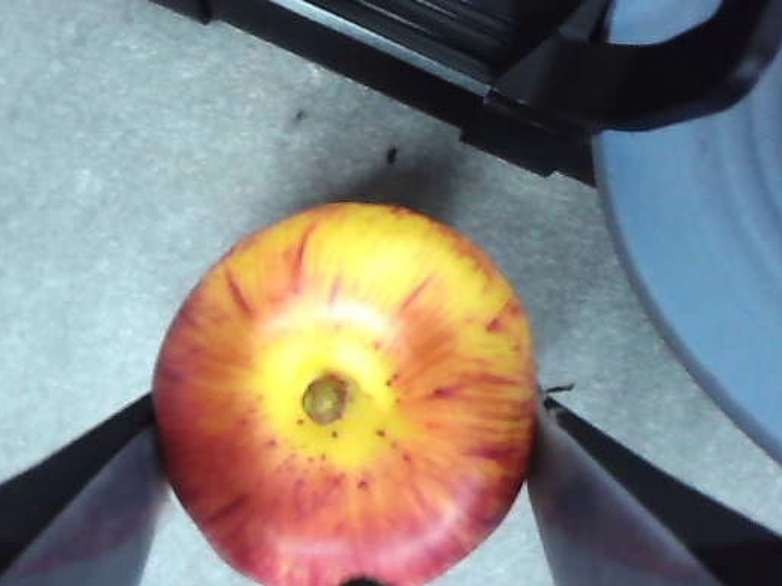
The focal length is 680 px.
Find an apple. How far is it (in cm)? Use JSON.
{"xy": [344, 390], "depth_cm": 11.0}
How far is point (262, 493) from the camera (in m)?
0.110
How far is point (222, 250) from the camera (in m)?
0.171
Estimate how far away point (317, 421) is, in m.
0.110
